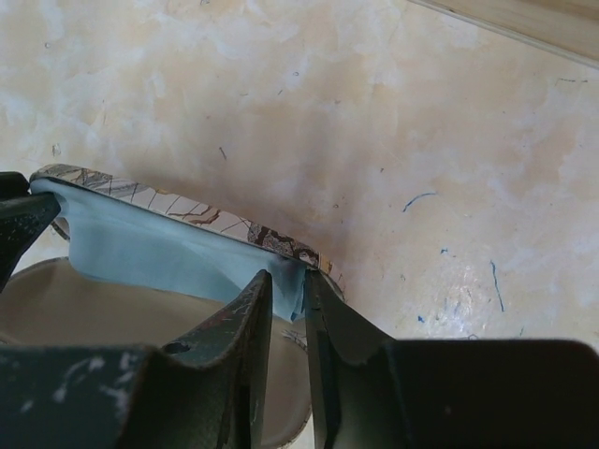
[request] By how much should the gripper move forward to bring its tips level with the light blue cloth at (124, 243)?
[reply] ~0.030 metres
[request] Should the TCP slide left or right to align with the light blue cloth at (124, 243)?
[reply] Left
